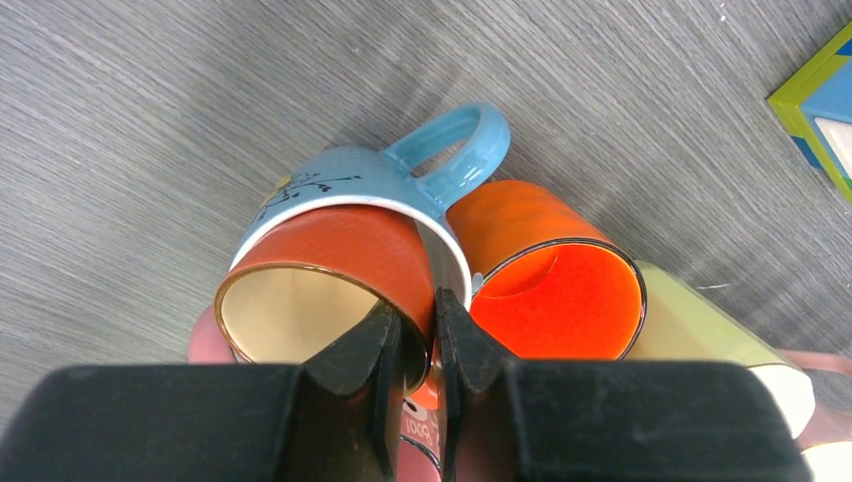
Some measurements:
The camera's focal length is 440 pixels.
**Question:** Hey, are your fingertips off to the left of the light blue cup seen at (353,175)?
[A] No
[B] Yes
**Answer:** [A]

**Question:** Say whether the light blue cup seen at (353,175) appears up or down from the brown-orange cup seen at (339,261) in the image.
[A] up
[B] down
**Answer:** [A]

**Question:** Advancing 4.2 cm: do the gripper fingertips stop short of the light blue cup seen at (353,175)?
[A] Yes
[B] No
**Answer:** [B]

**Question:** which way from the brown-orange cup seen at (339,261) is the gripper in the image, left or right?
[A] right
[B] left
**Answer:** [A]

